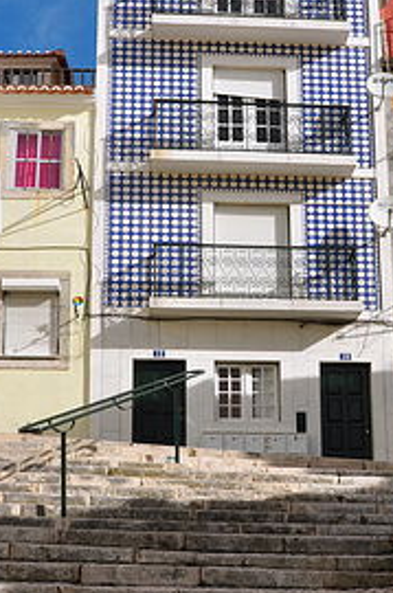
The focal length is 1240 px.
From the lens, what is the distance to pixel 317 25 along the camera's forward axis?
24899 mm

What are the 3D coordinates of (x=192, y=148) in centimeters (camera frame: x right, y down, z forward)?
(-9, -295, 2450)

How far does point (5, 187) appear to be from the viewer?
79.9ft

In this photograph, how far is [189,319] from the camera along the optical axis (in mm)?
23555

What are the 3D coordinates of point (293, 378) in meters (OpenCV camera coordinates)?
(1.82, 1.53, 23.38)

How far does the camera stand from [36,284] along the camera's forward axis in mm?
23682

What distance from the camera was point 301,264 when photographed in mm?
23931

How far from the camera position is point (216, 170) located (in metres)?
24.2

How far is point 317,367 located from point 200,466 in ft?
26.7

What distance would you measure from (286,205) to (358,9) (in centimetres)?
468

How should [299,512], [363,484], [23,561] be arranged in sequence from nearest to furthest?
1. [23,561]
2. [299,512]
3. [363,484]

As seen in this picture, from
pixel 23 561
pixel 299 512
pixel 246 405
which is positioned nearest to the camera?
pixel 23 561

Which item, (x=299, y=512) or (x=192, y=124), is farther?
(x=192, y=124)

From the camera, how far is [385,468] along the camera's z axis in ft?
56.4

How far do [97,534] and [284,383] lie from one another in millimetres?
13723

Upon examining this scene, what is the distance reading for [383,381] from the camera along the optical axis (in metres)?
23.3

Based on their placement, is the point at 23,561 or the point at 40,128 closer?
the point at 23,561

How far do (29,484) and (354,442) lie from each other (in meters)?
11.9

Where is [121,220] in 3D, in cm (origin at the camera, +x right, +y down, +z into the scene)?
(-146, -148, 2418)

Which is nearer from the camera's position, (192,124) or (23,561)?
(23,561)

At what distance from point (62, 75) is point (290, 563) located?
18.8m

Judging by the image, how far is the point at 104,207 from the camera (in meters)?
24.2

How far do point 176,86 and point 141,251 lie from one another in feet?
11.8
